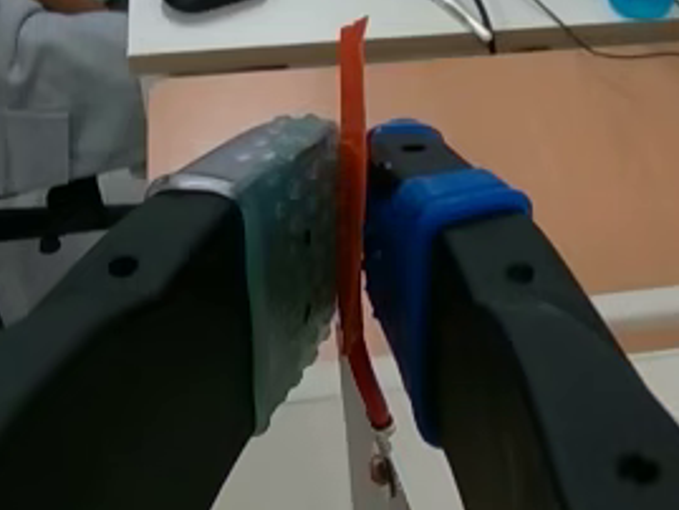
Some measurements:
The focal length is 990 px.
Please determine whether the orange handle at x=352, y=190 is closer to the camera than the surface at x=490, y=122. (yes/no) yes
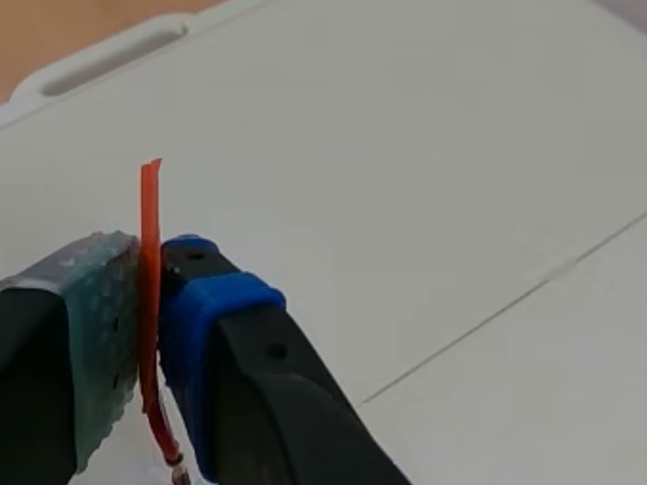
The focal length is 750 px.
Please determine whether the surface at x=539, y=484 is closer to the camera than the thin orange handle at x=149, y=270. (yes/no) no
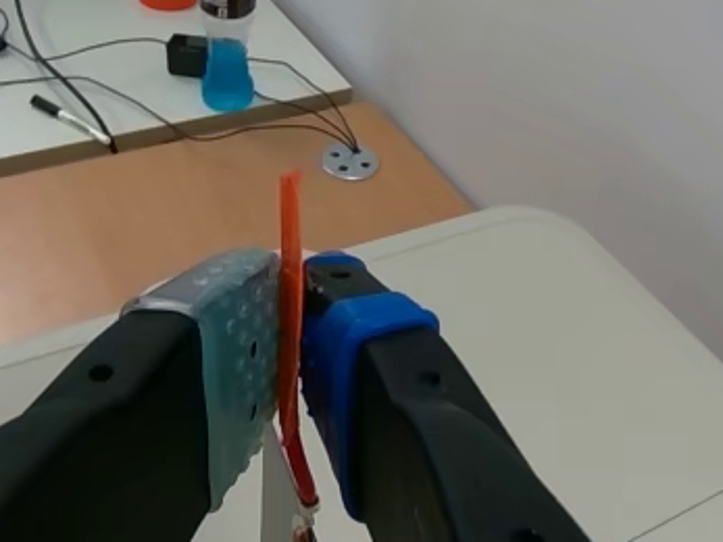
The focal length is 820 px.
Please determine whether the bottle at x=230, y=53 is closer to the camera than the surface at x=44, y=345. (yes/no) no
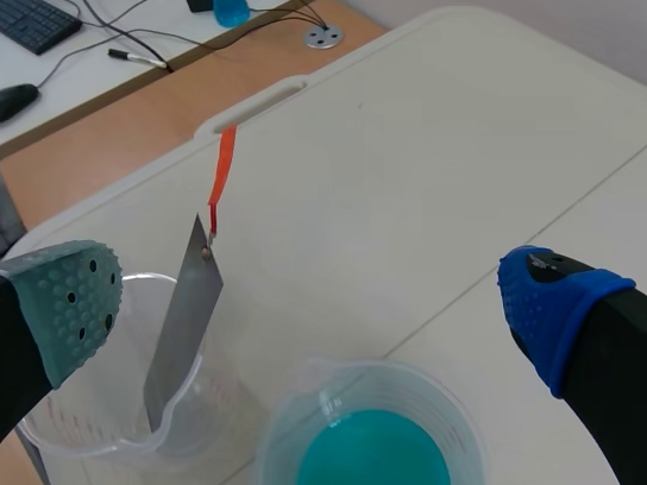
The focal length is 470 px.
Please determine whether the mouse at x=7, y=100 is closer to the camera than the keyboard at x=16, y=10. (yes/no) yes
